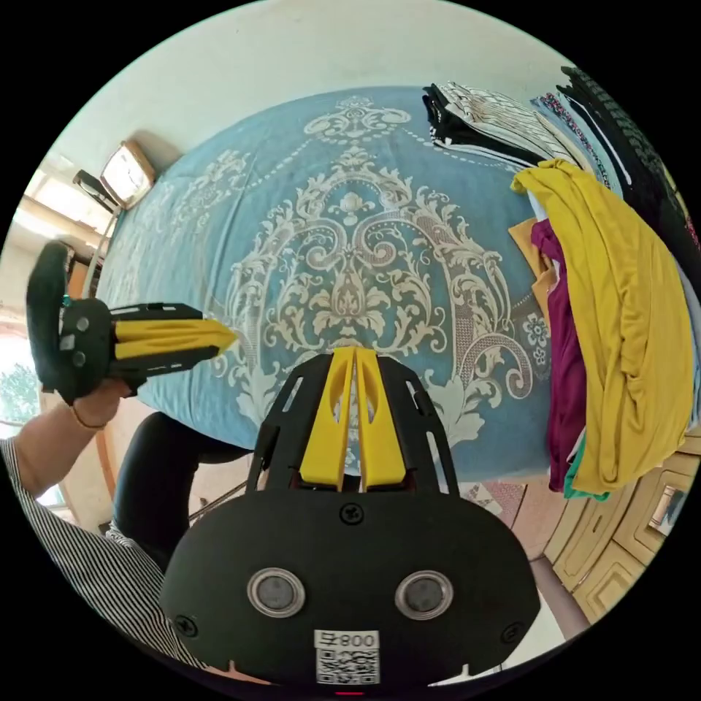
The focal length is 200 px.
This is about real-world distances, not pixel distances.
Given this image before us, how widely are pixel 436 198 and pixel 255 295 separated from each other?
33.5 centimetres

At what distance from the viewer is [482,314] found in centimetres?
23.4

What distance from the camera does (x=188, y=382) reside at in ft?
1.016

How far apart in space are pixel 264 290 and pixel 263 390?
0.153 metres

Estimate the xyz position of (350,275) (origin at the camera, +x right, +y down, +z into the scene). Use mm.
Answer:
(-3, -112, 272)

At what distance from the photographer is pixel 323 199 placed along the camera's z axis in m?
0.297

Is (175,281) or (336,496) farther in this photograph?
(175,281)

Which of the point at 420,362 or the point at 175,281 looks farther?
the point at 175,281

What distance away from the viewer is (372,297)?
0.861 feet

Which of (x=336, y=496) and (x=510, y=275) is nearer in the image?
(x=336, y=496)

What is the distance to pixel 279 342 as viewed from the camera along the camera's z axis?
0.920ft

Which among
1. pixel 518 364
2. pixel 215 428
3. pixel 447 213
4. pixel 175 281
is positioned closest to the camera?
pixel 518 364

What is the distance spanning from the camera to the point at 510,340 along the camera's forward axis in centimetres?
22.2

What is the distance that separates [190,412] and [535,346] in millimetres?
579

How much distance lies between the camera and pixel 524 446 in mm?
198

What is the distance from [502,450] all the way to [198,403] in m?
0.485

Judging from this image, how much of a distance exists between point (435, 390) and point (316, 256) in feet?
0.825

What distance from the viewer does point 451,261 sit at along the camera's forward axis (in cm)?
24.8

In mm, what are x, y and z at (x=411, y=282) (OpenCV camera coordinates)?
(78, -98, 255)

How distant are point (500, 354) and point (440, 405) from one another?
0.342 ft

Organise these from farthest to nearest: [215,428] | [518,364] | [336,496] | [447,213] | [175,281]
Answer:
[175,281] > [215,428] > [447,213] > [518,364] > [336,496]

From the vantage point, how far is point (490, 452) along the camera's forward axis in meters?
0.210

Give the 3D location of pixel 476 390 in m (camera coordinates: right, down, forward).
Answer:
(0.150, 0.041, 0.221)
